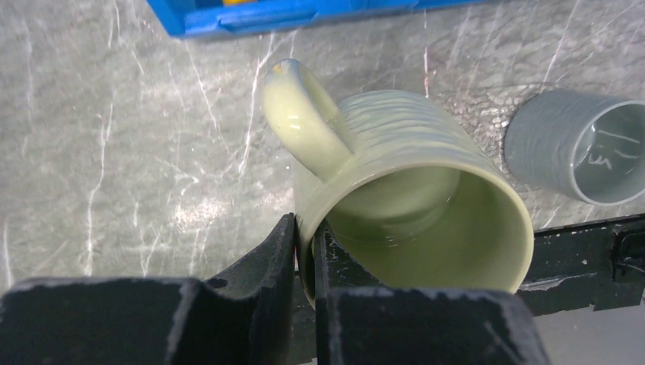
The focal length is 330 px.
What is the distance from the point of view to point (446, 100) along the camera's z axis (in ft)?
1.095

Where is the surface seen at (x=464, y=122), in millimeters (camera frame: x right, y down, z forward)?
(149, -65, 342)

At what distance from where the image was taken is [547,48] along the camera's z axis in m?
0.328

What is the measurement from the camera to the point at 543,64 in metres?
0.333

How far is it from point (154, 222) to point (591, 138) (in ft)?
1.550

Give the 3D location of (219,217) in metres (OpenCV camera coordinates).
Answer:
(-0.108, 0.034, 0.348)

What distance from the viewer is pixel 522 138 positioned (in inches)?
12.59

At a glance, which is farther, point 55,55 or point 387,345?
point 55,55

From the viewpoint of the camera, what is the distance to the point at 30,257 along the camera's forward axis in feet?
1.122

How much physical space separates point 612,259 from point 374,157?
47.2 centimetres

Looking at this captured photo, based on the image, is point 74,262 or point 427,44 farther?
point 74,262

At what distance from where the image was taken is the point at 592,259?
0.410 metres

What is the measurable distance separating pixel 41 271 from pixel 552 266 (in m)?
0.593

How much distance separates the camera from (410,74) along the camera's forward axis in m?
0.323

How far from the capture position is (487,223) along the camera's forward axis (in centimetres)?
14.8

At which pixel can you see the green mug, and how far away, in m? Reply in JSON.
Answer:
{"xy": [411, 205], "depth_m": 0.182}

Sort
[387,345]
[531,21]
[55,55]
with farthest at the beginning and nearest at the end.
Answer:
[531,21] → [55,55] → [387,345]

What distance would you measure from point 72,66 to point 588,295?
25.09 inches
